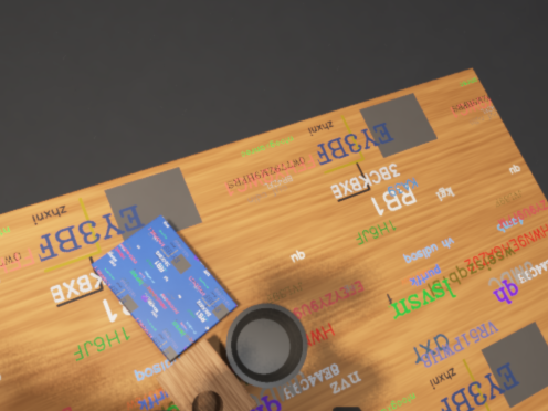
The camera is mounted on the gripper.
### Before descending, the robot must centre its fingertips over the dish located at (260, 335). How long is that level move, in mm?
72 millimetres

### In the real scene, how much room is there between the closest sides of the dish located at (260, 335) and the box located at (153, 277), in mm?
6 millimetres

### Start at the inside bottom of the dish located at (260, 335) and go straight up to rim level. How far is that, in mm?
19 millimetres

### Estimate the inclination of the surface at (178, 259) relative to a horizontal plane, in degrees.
0 degrees

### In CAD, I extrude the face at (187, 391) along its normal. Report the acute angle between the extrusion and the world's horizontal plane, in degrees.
90 degrees

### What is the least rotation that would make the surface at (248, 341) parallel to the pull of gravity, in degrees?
90 degrees

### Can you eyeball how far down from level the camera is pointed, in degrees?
67 degrees

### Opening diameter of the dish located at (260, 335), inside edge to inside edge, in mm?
66 millimetres

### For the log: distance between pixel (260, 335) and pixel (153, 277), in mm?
114 millimetres

